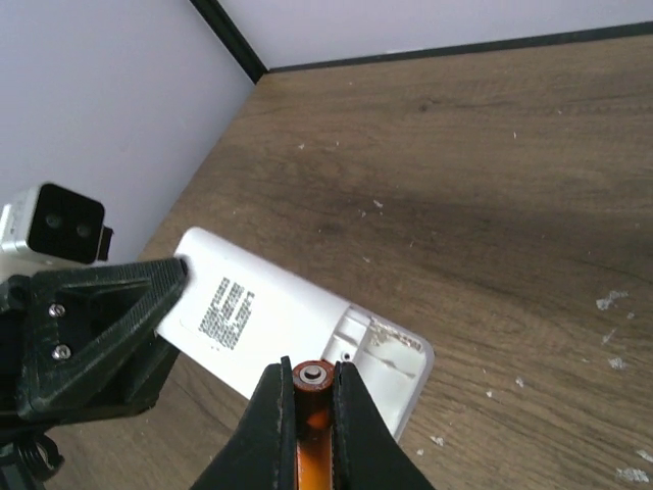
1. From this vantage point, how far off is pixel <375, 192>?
I'd say 18.1 in.
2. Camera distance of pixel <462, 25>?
About 20.3 in.
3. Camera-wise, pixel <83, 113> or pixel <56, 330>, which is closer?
Pretty sure it's pixel <56, 330>.
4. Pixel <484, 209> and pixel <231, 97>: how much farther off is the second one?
16.3 in farther.
